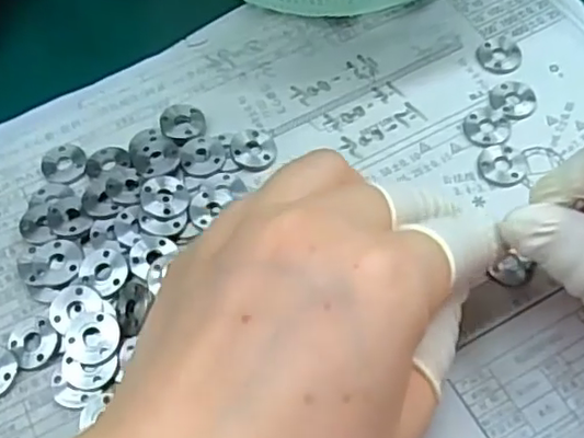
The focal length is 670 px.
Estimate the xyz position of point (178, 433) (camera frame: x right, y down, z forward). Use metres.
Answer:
(-0.024, 0.045, 0.141)

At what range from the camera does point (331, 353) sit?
13.9 centimetres

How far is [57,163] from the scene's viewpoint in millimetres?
248

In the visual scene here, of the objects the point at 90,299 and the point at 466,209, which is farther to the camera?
the point at 466,209

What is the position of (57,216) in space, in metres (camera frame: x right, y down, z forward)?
(-0.082, -0.001, 0.232)

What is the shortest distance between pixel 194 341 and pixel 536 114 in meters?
0.170

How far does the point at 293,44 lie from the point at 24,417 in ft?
0.567

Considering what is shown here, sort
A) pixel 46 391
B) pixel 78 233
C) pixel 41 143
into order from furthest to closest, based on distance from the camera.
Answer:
pixel 41 143 → pixel 78 233 → pixel 46 391

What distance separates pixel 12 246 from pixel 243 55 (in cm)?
11.7

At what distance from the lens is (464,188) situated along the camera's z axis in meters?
0.242

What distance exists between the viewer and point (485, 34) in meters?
0.276

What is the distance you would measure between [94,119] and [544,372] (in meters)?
0.184

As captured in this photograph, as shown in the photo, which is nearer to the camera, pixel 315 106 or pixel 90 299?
pixel 90 299

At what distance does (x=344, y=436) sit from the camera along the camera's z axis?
13.8 cm

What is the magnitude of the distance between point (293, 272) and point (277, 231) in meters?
0.011

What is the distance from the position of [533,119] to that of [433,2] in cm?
6.9

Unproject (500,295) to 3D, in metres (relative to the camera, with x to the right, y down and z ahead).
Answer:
(0.068, 0.025, 0.222)

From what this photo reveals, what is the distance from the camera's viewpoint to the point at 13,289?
224mm

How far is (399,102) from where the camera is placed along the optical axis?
26.1 centimetres

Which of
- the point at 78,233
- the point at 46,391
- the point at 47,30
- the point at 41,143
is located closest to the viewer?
the point at 46,391

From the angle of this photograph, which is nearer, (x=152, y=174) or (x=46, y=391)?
(x=46, y=391)

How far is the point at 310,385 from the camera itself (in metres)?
0.138

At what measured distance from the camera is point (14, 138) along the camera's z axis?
25.5 centimetres
